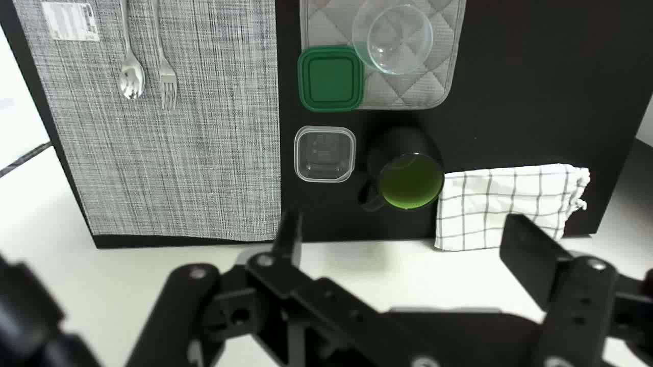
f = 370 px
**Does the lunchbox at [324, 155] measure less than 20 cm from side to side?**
yes

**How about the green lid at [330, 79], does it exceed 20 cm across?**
no

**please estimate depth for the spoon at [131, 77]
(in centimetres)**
52.2 cm

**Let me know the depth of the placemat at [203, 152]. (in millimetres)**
584 mm

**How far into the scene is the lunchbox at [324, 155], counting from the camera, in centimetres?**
57.2 cm

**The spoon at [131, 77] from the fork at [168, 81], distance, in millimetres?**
49 mm

